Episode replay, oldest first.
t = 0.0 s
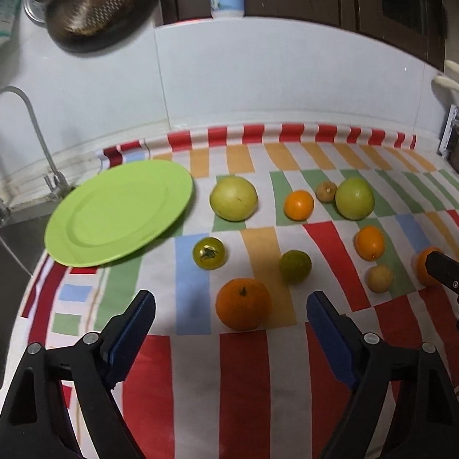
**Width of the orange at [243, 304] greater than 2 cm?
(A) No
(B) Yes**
(B) Yes

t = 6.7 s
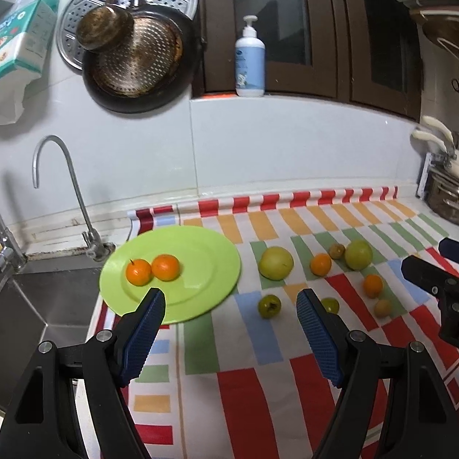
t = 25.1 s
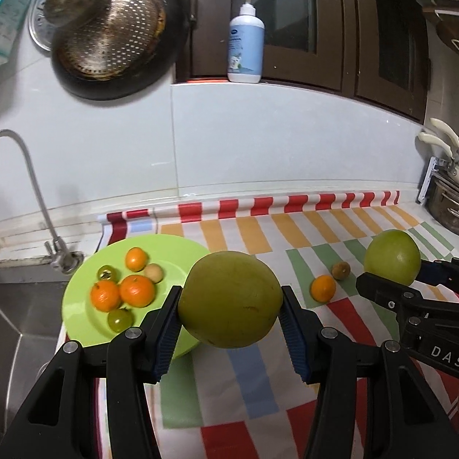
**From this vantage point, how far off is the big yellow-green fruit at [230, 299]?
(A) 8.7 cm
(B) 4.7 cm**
(A) 8.7 cm

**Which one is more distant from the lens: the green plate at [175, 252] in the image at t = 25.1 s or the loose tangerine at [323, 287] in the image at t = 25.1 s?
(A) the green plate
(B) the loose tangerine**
(A) the green plate

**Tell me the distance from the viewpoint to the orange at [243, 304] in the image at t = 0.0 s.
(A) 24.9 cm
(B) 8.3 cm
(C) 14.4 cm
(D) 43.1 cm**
(C) 14.4 cm

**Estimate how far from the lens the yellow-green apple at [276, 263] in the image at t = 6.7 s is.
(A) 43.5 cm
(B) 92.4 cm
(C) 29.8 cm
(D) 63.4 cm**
(C) 29.8 cm

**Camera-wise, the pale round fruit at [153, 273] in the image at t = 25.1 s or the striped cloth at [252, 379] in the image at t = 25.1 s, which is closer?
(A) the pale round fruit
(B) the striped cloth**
(B) the striped cloth

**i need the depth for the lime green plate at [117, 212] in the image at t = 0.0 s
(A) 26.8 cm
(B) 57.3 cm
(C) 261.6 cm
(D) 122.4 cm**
(A) 26.8 cm

